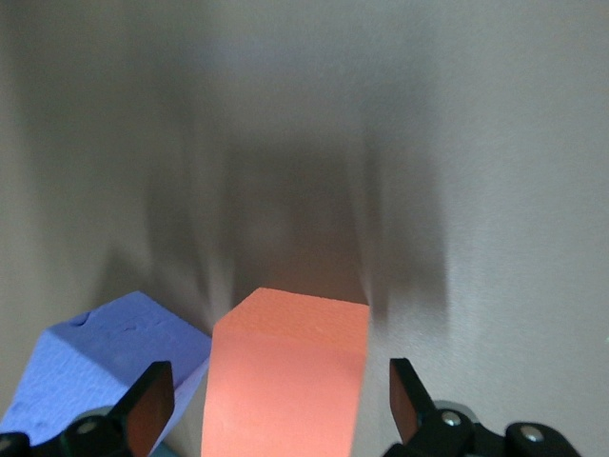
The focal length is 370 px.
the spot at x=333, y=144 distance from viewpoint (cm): 18
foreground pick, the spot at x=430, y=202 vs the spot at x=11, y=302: spot at x=430, y=202
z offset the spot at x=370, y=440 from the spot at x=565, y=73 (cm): 3
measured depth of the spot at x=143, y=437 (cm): 12
